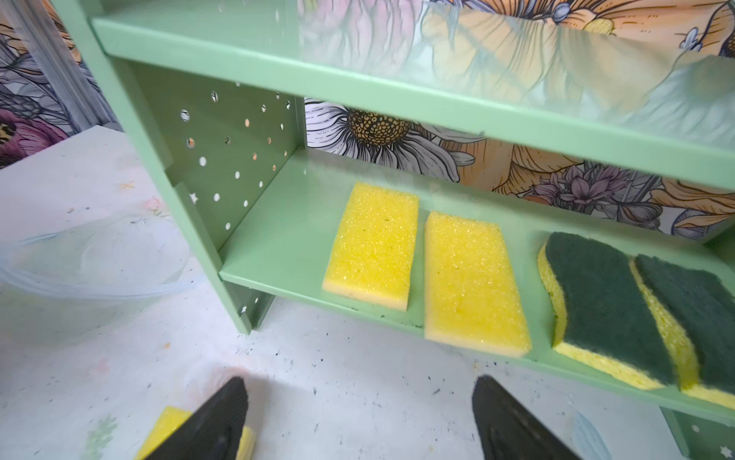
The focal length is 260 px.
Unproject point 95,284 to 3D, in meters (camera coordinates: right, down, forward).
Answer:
(-0.335, 0.047, 0.325)

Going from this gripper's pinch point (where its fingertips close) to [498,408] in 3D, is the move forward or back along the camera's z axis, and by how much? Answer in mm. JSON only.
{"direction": "back", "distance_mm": 18}

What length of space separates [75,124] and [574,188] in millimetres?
969

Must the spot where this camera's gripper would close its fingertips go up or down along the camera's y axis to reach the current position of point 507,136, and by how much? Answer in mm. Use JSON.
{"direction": "up", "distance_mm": 85}

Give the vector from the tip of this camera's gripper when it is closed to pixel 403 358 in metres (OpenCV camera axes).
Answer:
(0.053, 0.078, 0.213)

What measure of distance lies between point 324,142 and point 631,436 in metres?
0.548

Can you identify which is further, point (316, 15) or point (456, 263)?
point (456, 263)

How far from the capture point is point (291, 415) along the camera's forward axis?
10.23 inches

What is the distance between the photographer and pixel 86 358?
27.3 centimetres

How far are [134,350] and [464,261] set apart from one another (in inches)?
13.92

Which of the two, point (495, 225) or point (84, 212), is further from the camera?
point (84, 212)

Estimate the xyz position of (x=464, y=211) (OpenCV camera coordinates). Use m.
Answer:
(0.117, -0.033, 0.288)

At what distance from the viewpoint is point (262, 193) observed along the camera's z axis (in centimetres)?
27.0

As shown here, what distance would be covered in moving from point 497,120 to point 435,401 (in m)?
0.282

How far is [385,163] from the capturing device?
46.0cm

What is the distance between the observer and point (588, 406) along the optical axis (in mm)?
296

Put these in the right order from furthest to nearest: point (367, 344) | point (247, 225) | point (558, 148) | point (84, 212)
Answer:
1. point (84, 212)
2. point (367, 344)
3. point (247, 225)
4. point (558, 148)

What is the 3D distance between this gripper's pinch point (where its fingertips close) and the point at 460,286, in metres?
0.131

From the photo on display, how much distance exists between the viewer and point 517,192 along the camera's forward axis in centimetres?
42.6

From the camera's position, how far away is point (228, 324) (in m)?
0.311

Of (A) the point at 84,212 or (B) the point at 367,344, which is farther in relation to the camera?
(A) the point at 84,212

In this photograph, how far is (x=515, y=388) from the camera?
0.299 m

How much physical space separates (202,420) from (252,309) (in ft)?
0.740

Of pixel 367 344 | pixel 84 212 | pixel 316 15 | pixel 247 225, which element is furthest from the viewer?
pixel 84 212

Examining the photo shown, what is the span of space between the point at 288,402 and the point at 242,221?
17.8 cm

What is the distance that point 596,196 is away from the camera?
39.5cm

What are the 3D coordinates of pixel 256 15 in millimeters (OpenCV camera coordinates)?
(-50, -103, 124)
